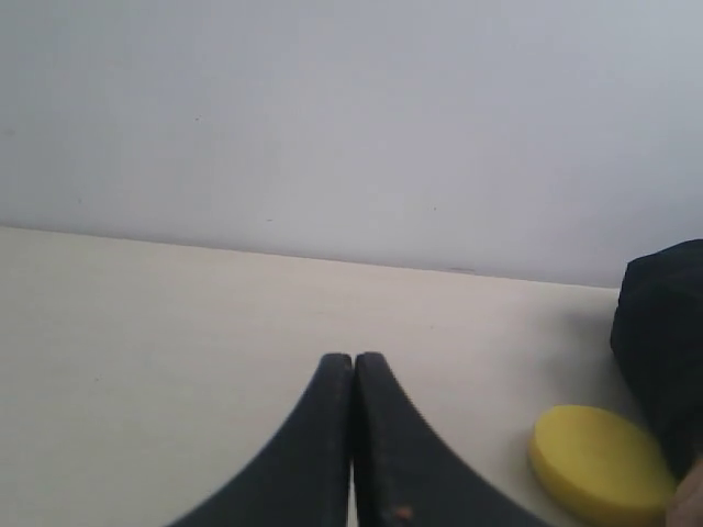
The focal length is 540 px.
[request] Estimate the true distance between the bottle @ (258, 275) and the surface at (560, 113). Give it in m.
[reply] I can't find the bottle in this picture.
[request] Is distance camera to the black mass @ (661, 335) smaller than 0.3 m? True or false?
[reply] false
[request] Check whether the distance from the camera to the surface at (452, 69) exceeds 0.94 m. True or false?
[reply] false
